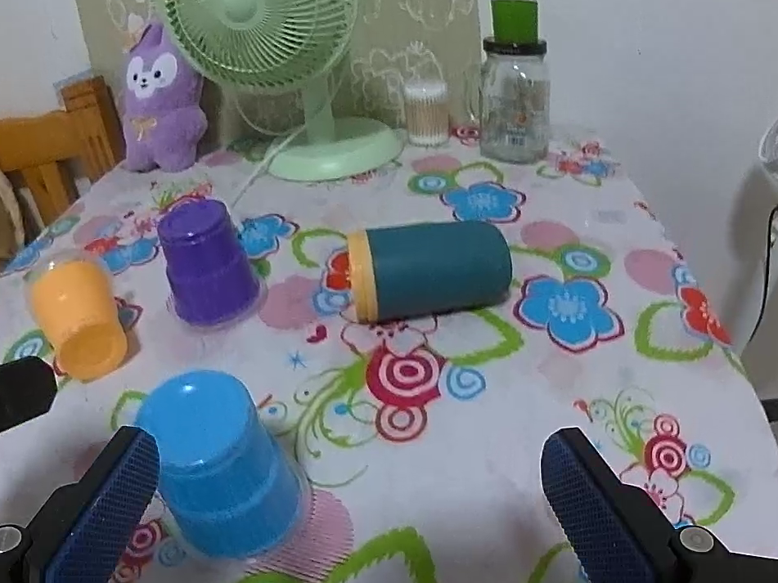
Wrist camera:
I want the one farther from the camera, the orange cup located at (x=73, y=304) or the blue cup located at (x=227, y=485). The orange cup is deeper.
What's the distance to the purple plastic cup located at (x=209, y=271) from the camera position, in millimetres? Around 344 mm.
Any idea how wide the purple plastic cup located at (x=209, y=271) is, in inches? I'd put it at 2.3 in.
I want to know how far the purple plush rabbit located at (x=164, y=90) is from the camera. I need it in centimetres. I'd say 60.6 cm.
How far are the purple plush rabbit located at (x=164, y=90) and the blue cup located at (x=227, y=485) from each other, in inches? approx 22.8 in
